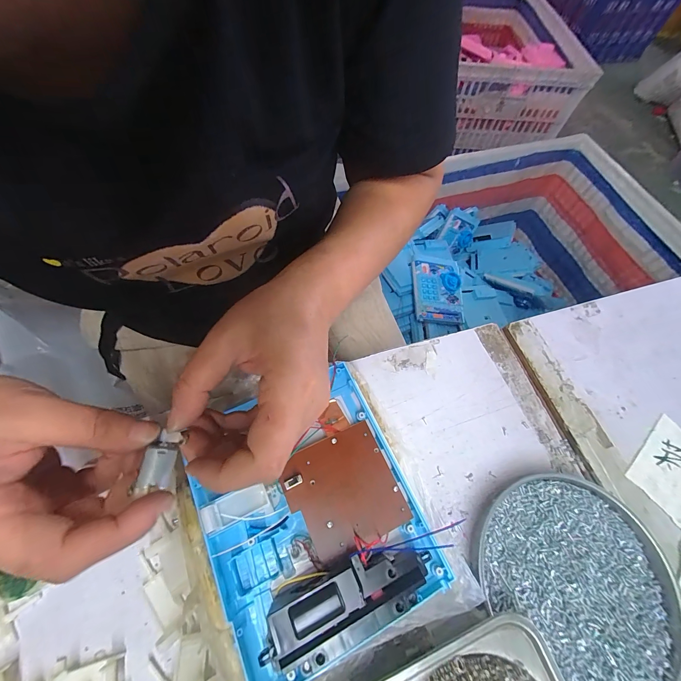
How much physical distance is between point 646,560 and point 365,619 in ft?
0.717

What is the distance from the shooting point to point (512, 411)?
0.300 m

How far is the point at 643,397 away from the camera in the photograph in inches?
11.82

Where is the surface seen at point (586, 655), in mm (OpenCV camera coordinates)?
(161, 207, 211)

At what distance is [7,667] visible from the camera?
199 mm

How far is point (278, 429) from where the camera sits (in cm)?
15.0

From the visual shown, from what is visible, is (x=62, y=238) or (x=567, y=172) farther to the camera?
(x=567, y=172)

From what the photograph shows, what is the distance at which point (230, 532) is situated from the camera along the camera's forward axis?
0.213m

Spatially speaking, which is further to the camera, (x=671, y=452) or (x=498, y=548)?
(x=671, y=452)

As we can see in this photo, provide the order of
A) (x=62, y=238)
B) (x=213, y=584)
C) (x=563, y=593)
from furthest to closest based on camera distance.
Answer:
(x=563, y=593), (x=213, y=584), (x=62, y=238)

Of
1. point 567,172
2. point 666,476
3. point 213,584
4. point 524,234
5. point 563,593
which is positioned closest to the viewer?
point 213,584

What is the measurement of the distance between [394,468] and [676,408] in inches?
11.32

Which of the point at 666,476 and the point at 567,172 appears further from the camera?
the point at 567,172

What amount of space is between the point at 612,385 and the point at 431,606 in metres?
0.258

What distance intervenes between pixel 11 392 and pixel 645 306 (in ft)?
1.731

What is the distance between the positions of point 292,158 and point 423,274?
593 mm

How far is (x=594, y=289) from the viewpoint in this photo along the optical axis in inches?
39.90

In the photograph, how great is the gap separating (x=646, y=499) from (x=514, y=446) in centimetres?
10.4

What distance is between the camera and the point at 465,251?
3.385 ft

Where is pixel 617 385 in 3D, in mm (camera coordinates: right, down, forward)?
(263, 42, 304)

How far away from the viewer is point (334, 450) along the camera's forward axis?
23.4 centimetres

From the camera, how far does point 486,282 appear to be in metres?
0.883

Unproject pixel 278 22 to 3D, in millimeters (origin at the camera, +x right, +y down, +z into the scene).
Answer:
(-28, -145, 147)
